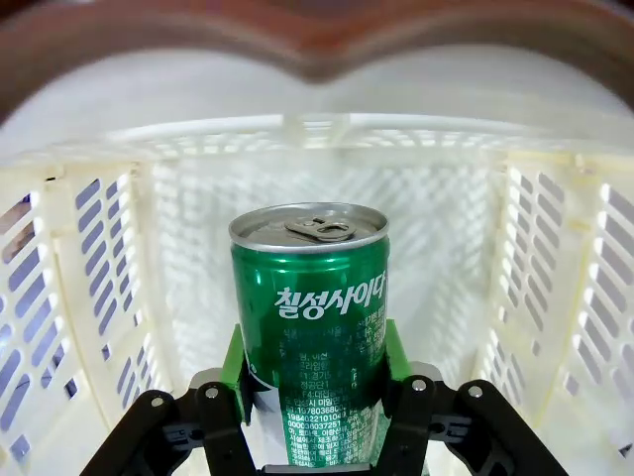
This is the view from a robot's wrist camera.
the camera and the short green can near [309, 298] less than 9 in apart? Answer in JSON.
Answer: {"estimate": true}
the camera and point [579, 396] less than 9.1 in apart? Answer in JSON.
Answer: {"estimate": true}
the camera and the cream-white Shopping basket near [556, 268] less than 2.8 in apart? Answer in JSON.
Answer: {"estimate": false}
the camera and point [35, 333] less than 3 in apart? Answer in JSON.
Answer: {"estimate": false}
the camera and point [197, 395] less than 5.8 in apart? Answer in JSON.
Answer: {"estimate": true}
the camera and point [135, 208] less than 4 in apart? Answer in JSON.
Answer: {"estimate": false}
